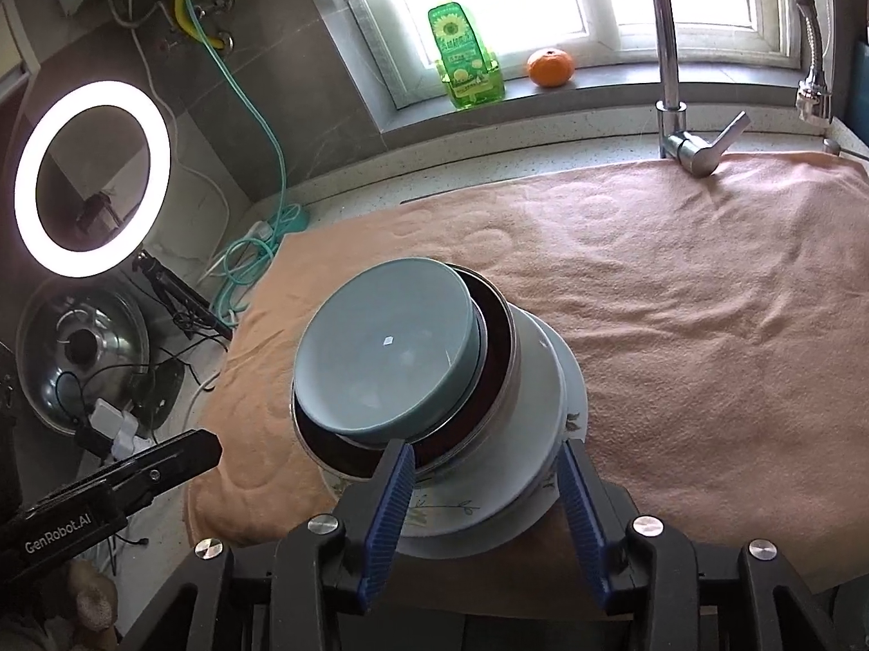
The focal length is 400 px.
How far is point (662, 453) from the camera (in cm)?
24.3
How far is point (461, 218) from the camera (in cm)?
45.2
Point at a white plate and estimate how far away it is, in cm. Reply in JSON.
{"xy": [466, 496], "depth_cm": 22.8}
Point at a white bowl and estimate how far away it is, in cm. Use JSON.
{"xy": [387, 354], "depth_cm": 21.5}
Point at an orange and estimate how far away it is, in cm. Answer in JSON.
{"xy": [551, 66], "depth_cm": 48.4}
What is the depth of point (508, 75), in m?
0.583
